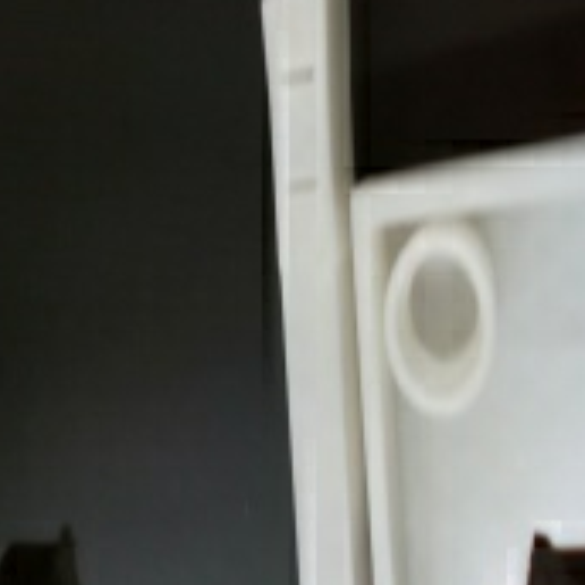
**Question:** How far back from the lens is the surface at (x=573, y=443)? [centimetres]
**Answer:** ~18.9 cm

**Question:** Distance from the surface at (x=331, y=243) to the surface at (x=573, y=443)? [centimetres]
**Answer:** ~9.1 cm

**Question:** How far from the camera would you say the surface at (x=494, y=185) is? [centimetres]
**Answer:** ~16.2 cm

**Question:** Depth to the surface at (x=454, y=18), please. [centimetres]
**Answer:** ~18.7 cm

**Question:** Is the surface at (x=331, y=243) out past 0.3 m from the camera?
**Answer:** no

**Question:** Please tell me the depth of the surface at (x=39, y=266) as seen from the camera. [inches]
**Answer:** ~10.4 in

